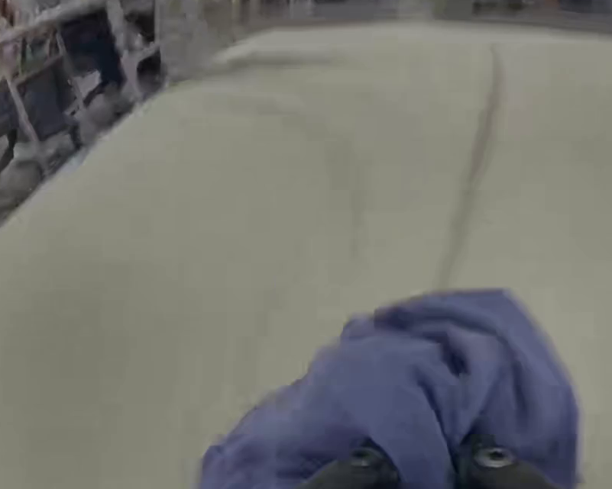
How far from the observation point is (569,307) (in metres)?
0.303

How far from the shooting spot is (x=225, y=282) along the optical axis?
1.379 ft

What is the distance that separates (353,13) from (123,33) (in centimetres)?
299.6

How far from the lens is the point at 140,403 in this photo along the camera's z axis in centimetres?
33.7

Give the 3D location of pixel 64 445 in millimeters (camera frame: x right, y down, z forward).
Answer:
(-217, 165, 321)

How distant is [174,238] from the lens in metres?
0.496

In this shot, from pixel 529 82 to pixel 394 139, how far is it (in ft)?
1.000

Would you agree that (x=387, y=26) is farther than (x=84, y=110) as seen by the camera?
No

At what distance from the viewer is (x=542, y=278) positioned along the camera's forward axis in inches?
13.04

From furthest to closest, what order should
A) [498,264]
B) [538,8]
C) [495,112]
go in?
[538,8], [495,112], [498,264]

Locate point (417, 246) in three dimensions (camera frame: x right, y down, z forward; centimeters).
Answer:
(10.3, 0.2, 39.6)

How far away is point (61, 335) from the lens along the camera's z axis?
421 mm

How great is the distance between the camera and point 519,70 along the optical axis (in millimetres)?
685

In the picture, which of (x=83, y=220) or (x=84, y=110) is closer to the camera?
(x=83, y=220)

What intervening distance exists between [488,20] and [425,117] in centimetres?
316.3

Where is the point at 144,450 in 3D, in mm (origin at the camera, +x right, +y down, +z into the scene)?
(-132, 154, 304)

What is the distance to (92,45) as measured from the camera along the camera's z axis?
229.5cm

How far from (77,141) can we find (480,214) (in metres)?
2.474

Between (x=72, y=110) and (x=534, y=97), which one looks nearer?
(x=534, y=97)

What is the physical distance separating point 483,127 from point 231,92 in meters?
0.496

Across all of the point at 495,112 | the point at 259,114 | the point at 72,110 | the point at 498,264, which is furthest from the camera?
the point at 72,110

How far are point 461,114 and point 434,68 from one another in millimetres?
216

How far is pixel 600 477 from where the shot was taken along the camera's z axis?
0.202 meters
